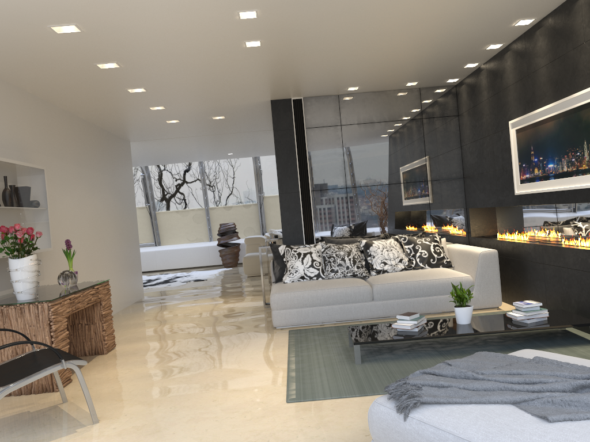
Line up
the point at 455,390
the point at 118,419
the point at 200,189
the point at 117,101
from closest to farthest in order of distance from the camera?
the point at 455,390, the point at 118,419, the point at 117,101, the point at 200,189

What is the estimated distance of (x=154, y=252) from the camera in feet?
48.0

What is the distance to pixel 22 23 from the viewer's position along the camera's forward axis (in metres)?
3.88

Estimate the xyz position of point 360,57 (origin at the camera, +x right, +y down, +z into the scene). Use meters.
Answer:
(0.71, -1.76, 5.49)

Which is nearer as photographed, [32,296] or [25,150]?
[32,296]

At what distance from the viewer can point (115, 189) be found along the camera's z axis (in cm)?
841

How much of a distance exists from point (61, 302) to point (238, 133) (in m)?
5.85

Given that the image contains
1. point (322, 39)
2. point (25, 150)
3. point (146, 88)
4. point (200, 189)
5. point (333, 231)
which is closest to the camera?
point (322, 39)

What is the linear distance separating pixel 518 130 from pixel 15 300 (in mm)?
5117

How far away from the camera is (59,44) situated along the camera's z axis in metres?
4.37

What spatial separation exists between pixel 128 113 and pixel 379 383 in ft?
17.3

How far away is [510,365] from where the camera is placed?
2376 mm

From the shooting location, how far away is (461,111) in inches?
277

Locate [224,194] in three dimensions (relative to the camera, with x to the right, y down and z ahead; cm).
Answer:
(-203, -78, 1485)

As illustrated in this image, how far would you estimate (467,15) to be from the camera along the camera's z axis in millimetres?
4518

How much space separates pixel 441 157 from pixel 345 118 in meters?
1.45

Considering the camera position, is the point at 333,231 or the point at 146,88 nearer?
the point at 146,88

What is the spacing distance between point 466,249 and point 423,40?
257 centimetres

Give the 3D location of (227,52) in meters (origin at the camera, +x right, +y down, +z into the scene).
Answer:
(-0.66, -1.64, 4.96)

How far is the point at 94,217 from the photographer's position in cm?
735

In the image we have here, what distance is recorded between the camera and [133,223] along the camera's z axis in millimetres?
9277

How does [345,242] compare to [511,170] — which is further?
[345,242]

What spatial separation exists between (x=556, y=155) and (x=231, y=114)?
185 inches
